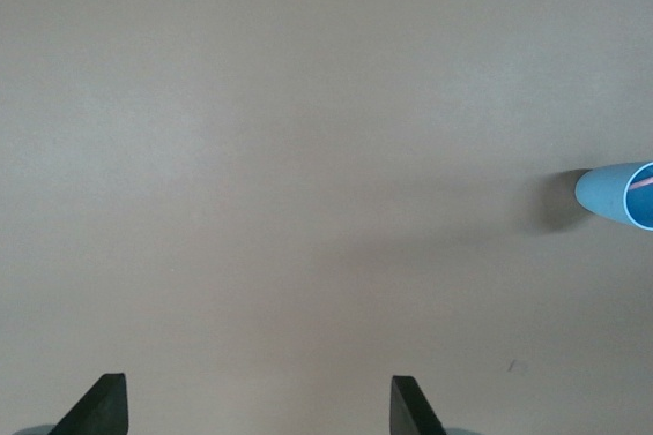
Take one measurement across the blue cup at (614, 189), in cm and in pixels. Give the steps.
Physical size ≈ 6.6 cm
Edge pixels: (614, 165), (614, 219)
Apparent size = 219 − 165 = 54 px
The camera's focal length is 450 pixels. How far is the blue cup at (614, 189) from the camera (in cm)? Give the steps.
Depth = focal length × physical size / apparent size = 450 × 6.6 / 54 = 55.0 cm
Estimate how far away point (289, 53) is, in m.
0.565
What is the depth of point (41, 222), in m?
0.596
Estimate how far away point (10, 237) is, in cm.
59.9
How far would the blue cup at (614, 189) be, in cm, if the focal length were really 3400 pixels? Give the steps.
Depth = focal length × physical size / apparent size = 3400 × 6.6 / 54 = 415.6 cm
